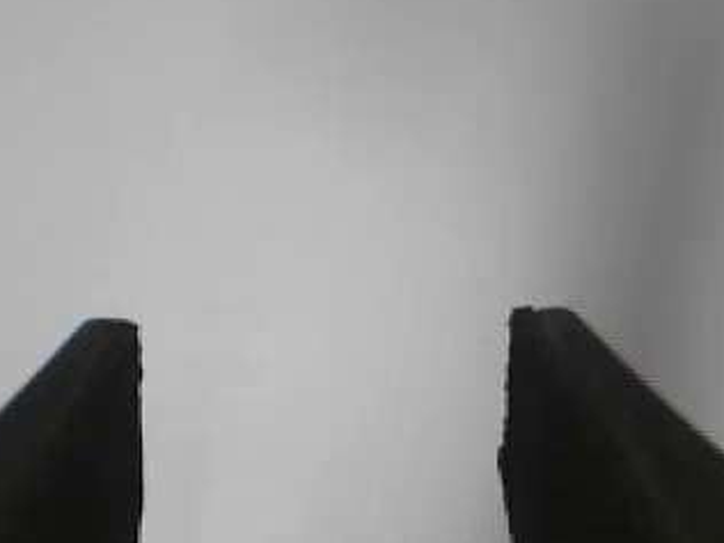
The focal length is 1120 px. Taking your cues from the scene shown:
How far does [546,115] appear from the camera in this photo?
1.064 ft

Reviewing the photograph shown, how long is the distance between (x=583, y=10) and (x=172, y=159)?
12.8cm

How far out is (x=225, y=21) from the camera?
1.066 ft

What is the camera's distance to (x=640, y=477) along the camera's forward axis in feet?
0.286

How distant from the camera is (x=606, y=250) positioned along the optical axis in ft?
1.091

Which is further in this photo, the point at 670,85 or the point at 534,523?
the point at 670,85

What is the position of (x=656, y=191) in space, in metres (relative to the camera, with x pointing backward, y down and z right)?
(-0.327, -0.023, 0.085)

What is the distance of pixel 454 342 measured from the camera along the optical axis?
1.126 ft

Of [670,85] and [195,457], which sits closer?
[670,85]

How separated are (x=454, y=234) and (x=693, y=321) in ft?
0.242

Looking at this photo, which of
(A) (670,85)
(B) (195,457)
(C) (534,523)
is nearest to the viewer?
(C) (534,523)

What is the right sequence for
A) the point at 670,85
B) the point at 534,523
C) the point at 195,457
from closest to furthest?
the point at 534,523 < the point at 670,85 < the point at 195,457

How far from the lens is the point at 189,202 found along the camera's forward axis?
33.9 centimetres

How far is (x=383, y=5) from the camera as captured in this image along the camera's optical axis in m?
0.320

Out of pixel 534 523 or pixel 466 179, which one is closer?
pixel 534 523

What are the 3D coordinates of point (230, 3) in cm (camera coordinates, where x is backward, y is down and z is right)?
(-32.4, -7.9, -3.9)

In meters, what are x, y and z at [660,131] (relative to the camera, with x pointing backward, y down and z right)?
(-0.323, -0.040, 0.086)

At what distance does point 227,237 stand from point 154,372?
0.163 feet

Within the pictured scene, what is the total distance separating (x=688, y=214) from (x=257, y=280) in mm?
129

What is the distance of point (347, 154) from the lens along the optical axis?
332 mm

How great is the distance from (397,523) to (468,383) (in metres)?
0.051

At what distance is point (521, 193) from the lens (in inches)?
13.01

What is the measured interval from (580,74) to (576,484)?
0.240m
